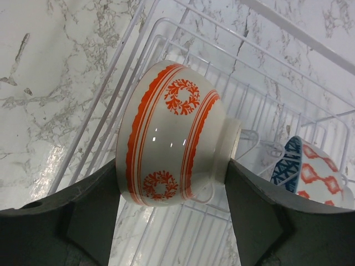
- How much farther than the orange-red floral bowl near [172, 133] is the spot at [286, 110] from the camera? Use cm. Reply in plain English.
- 20.2cm farther.
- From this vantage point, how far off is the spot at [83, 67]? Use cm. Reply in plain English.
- The spot at [83, 67] sits about 24.8cm away.
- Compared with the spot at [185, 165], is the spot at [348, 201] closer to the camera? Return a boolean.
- False
